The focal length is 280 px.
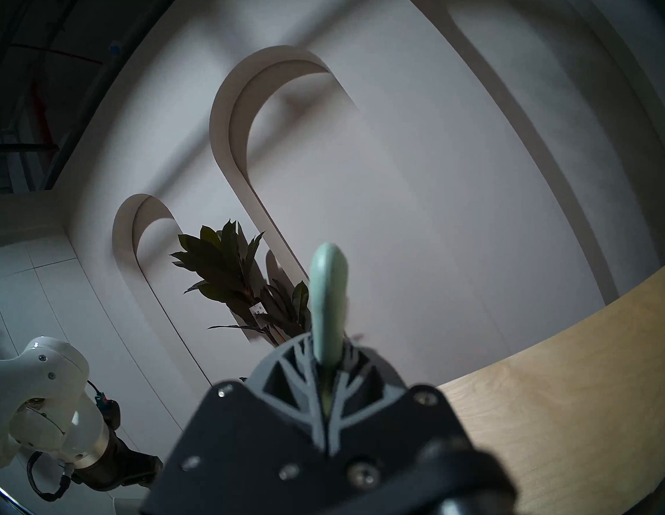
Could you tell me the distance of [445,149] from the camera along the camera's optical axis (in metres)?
1.209

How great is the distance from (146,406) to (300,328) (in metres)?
1.693

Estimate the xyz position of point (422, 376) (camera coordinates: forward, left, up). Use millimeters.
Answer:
(1638, -537, -711)

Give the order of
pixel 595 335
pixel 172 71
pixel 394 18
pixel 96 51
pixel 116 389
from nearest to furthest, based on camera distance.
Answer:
pixel 595 335 < pixel 394 18 < pixel 172 71 < pixel 116 389 < pixel 96 51

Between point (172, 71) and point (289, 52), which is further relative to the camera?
point (172, 71)

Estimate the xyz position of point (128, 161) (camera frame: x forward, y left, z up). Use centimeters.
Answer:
(179.2, 143.4, 67.5)

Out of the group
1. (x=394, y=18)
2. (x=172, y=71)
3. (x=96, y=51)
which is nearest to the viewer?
(x=394, y=18)

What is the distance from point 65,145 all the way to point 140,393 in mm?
2192

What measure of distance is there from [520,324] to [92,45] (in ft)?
13.513

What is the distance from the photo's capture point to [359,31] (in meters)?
1.211

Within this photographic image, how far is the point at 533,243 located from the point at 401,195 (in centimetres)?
66.2

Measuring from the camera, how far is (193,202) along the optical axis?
65.77 inches

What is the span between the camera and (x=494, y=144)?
1141 mm

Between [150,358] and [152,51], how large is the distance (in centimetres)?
227.3

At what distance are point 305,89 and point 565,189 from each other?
1453 mm

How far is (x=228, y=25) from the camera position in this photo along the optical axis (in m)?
1.394

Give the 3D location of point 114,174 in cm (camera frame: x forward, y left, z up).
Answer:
(185.8, 160.5, 61.5)

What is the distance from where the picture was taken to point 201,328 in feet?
6.884

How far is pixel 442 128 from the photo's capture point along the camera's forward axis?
1.196 metres

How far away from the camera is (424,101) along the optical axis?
119.4 cm

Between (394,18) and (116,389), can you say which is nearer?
(394,18)

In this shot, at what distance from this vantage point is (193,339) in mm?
2153
